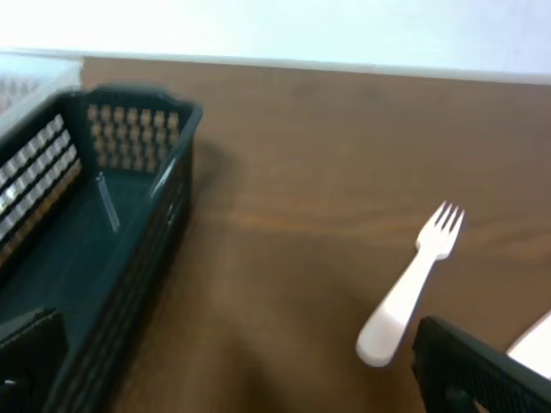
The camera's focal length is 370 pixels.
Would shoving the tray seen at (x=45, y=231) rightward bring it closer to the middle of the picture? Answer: Yes.
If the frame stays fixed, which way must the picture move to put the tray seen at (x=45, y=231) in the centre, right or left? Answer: Right.
